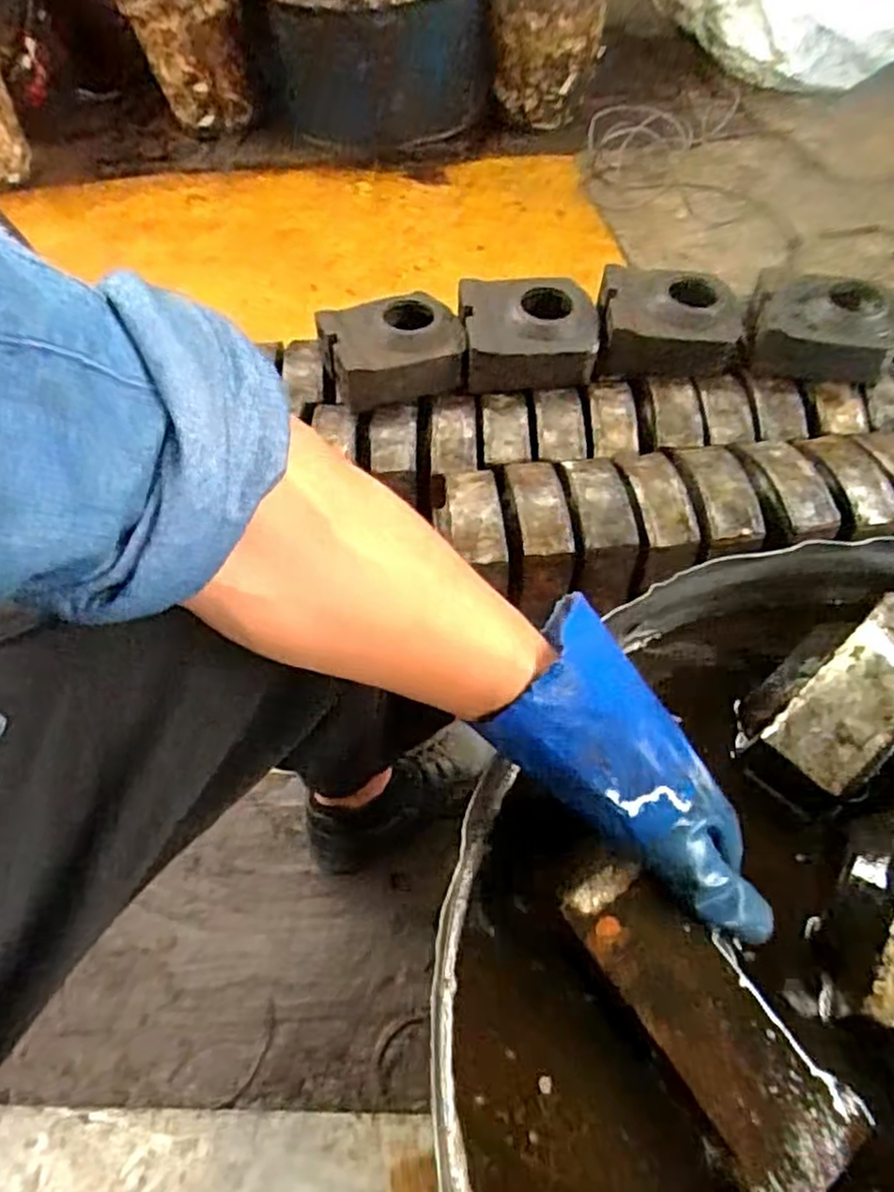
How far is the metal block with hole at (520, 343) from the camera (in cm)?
103.7
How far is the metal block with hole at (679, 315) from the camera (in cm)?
103.3
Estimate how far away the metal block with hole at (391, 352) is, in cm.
103.7
